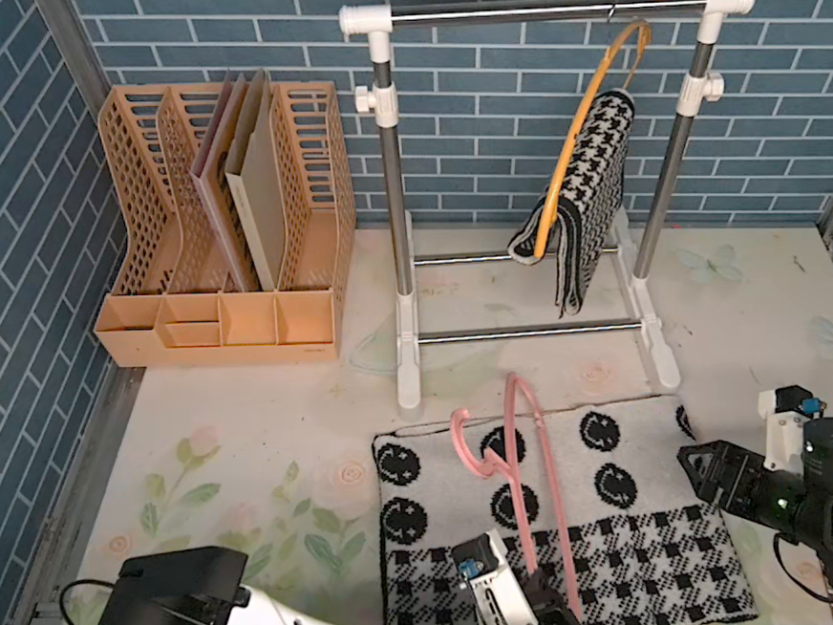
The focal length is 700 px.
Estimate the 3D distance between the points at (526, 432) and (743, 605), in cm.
32.7
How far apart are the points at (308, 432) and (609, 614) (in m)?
0.458
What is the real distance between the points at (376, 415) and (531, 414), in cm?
21.8
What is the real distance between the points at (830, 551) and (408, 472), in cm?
50.0
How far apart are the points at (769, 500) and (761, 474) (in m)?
0.032
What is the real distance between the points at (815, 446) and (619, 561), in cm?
30.8
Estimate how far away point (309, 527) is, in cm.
89.8
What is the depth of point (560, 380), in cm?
103.3
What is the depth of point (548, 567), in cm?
84.5
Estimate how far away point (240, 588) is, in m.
0.429
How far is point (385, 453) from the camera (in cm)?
91.8
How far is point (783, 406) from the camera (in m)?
0.738
